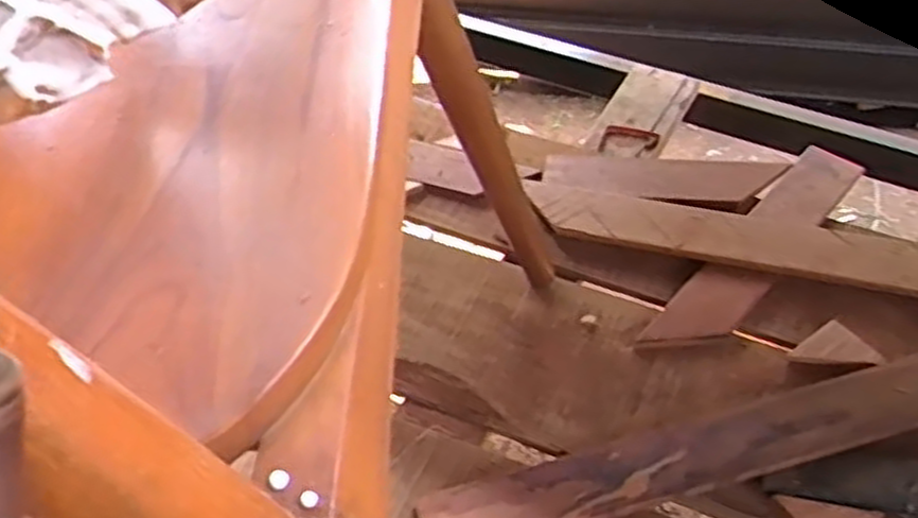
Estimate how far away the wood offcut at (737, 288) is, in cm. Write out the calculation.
Edge pixels: (841, 158), (674, 345)
Physical span ~ 27.6 cm
Apparent span = sqrt((841 - 674)**2 + (345 - 158)**2) = 251 px
Focal length ~ 830 px
Distance from the camera = focal length * physical span / apparent span = 830 * 27.6 / 251 = 91.3 cm
